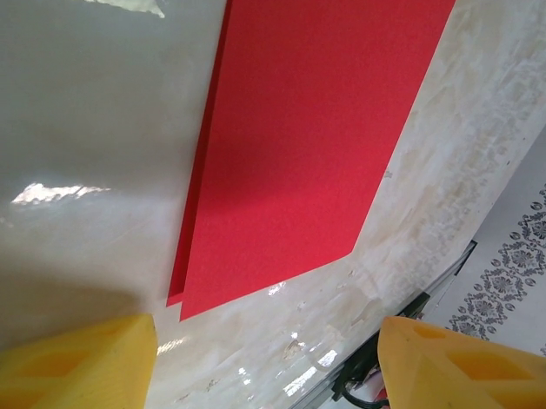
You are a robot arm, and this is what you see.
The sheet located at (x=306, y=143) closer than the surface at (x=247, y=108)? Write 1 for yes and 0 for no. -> 0
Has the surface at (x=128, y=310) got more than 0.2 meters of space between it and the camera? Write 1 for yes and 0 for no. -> 0
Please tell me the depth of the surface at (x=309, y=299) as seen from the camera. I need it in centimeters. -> 18.1 centimeters
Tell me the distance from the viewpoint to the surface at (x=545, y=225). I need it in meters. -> 0.552 meters
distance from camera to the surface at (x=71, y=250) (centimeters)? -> 7.1 centimeters
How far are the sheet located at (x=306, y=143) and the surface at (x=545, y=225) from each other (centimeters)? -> 61.8 centimeters
